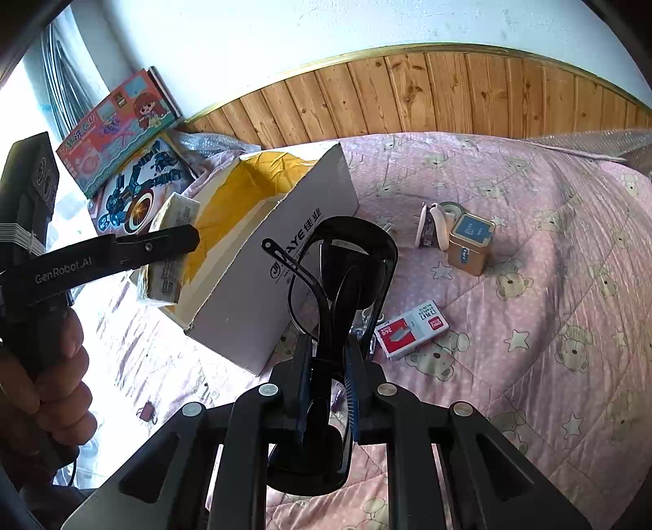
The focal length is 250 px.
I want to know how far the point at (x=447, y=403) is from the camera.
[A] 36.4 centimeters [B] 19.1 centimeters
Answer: [B]
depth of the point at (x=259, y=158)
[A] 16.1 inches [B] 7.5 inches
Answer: [A]
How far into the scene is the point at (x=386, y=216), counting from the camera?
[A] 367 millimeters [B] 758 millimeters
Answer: [A]
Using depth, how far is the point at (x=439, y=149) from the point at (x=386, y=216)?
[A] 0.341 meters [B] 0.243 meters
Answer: [B]
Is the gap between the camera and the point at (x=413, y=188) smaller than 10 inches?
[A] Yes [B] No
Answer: [B]
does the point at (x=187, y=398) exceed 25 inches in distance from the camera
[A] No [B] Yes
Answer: [A]
